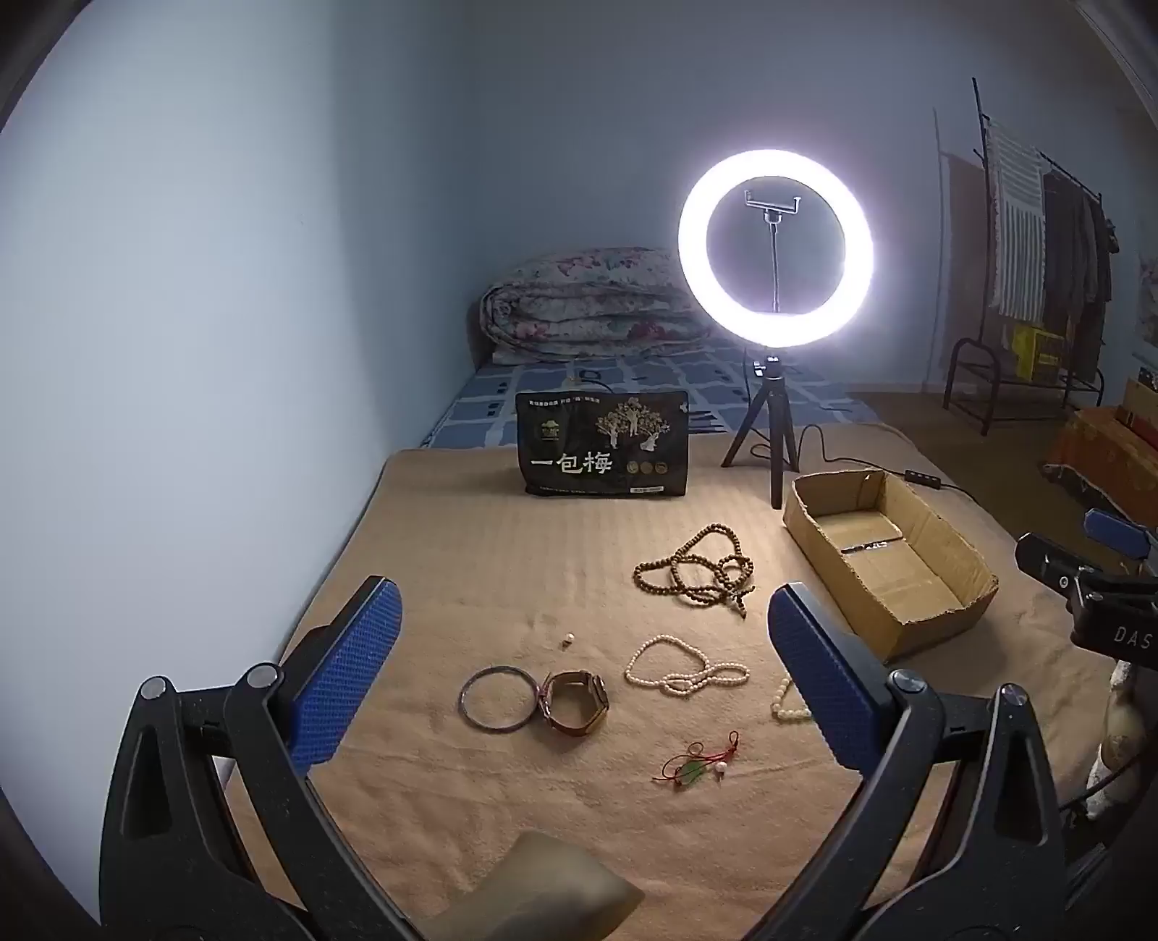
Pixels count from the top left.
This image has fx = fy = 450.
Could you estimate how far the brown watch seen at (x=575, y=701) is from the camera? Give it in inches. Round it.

13 inches or so.

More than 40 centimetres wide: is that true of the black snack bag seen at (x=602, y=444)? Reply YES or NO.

NO

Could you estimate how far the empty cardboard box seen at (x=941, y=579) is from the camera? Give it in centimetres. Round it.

38 centimetres.

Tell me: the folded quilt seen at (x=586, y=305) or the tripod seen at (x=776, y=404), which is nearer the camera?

The tripod is closer to the camera.

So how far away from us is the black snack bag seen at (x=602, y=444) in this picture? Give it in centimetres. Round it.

Roughly 61 centimetres.

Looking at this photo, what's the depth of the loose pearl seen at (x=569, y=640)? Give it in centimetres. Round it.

I'd estimate 40 centimetres.

